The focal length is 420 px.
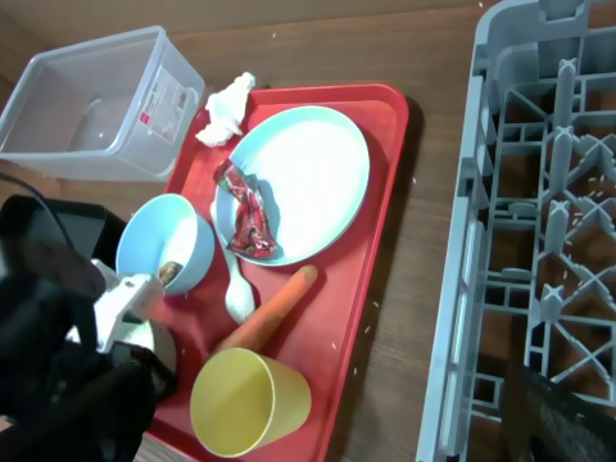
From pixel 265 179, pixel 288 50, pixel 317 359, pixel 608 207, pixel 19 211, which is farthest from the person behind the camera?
pixel 19 211

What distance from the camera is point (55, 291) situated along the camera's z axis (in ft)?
0.84

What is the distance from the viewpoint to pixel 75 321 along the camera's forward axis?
0.28 meters

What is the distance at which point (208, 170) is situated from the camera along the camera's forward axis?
53.4 cm

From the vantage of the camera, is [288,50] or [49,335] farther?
[288,50]

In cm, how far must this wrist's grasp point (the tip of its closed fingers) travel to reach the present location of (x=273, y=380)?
24.2

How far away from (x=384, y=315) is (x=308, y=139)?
217 mm

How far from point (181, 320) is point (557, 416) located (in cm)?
44.6

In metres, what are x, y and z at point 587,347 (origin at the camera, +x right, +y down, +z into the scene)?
(0.196, 0.082, 0.284)

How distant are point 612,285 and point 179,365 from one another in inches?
16.00

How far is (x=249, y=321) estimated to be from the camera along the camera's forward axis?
1.313 ft

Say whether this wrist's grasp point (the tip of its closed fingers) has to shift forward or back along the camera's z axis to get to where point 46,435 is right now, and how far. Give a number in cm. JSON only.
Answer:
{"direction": "back", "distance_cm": 3.2}

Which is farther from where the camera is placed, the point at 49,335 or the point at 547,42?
the point at 547,42

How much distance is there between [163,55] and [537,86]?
0.42 m

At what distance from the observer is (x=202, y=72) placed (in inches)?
24.18

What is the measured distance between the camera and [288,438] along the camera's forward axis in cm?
36.6

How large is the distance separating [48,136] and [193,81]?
29.9 cm

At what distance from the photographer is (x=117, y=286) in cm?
37.5

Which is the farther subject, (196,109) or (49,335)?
(196,109)

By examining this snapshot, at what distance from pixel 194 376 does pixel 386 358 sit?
0.679 ft

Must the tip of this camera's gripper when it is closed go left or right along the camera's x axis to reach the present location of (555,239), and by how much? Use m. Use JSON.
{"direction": "right", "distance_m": 0.171}

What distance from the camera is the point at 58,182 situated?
698 millimetres

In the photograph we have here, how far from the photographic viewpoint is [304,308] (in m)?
0.40

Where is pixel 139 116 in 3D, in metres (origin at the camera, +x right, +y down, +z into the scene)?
(-0.198, -0.135, 0.495)

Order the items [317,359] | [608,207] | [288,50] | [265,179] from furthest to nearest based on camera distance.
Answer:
[288,50] > [265,179] > [317,359] > [608,207]

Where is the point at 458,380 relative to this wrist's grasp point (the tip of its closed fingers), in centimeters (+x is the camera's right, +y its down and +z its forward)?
(9.1, 5.8, 16.0)

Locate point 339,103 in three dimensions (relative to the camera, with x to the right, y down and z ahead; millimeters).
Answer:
(36, -145, 472)
